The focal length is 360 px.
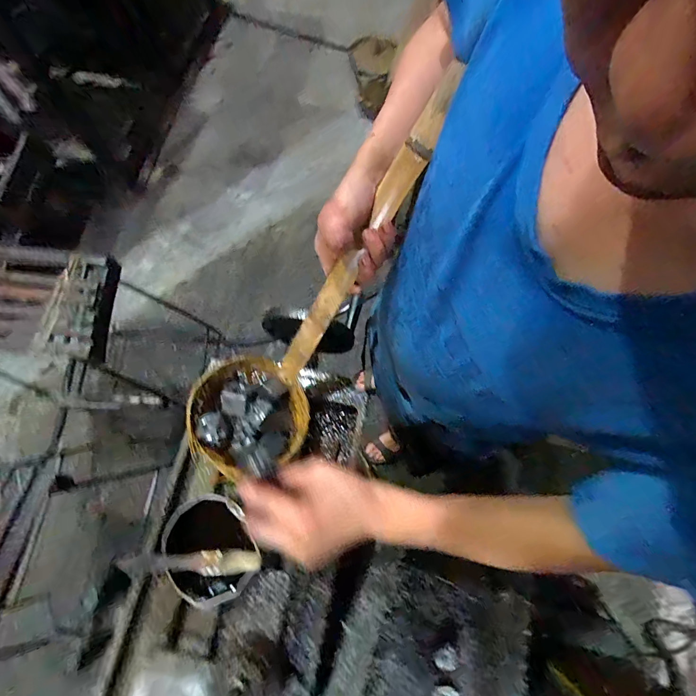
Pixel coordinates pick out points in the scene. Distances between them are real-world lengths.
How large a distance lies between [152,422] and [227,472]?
108.7 centimetres

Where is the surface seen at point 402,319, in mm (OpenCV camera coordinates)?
(60, -31, 394)

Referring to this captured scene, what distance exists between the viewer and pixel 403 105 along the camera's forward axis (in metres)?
0.365

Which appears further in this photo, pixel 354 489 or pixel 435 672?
pixel 435 672

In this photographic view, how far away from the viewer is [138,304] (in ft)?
4.557

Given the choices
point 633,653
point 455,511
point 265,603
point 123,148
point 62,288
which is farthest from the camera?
point 123,148

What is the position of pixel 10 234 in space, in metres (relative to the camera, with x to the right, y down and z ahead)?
(-1.267, -0.427, 1.358)

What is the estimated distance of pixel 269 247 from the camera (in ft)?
5.323

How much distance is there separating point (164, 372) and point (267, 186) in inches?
38.65

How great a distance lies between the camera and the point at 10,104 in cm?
123.5

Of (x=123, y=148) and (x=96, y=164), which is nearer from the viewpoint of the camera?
(x=96, y=164)

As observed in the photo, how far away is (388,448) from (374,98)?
188.4cm

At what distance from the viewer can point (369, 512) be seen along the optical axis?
1.057 ft

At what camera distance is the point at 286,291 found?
1582 millimetres

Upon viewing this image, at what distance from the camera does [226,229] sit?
5.531 ft

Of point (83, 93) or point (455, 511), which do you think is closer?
point (455, 511)

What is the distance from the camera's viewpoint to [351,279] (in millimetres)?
384

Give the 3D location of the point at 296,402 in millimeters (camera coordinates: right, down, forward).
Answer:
(-64, 68, 449)

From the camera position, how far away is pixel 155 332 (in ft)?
4.603

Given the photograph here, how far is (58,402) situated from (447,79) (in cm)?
131.1

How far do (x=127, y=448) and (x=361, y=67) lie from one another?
1851mm

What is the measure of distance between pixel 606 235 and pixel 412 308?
19.6 cm

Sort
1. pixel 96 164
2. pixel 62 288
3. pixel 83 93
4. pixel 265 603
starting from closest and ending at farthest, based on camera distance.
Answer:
pixel 265 603, pixel 62 288, pixel 83 93, pixel 96 164
